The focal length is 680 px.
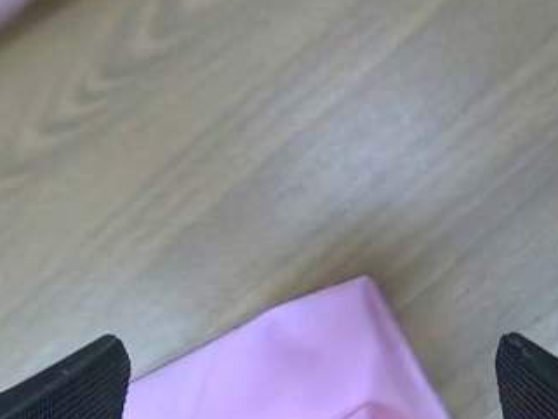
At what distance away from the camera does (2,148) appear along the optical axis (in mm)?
242

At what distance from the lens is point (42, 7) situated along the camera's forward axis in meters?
0.24

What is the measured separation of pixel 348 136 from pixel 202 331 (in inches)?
3.21

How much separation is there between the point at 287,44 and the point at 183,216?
6.7 cm

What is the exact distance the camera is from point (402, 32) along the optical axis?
0.23 m

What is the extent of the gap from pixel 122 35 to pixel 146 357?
10.8cm

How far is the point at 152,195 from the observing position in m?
0.23

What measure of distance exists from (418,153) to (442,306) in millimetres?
51

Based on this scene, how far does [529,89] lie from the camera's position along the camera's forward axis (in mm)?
220

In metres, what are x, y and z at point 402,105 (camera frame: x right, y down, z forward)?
(0.041, -0.034, 0.225)

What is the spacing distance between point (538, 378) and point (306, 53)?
0.14 m

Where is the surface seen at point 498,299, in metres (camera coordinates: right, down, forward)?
(0.073, 0.030, 0.220)

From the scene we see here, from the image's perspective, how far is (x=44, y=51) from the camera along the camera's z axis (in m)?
0.24

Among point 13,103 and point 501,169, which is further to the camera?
point 13,103

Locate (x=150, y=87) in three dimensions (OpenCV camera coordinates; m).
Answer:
(-0.043, -0.040, 0.236)

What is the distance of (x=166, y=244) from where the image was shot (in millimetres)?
234

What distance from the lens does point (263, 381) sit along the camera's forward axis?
0.748ft

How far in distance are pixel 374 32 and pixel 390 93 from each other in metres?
0.02

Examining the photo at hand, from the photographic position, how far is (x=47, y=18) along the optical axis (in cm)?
24.1
